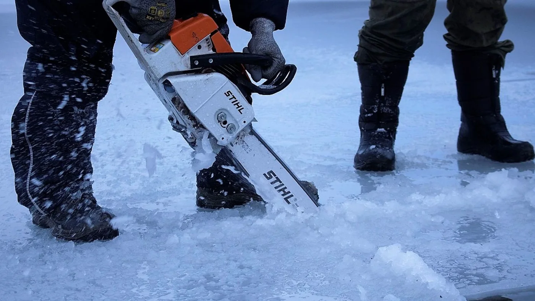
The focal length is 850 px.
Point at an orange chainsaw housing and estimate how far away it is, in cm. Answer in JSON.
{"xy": [196, 33], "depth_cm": 229.7}
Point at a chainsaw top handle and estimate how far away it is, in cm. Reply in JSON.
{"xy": [247, 60], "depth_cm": 235.8}
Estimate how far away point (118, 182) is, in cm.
287.2
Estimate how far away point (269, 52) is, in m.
2.409
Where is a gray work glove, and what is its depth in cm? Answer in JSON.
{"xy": [263, 49], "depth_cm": 240.6}
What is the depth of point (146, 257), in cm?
229.2
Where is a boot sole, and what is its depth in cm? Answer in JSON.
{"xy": [85, 235], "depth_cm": 238.5}
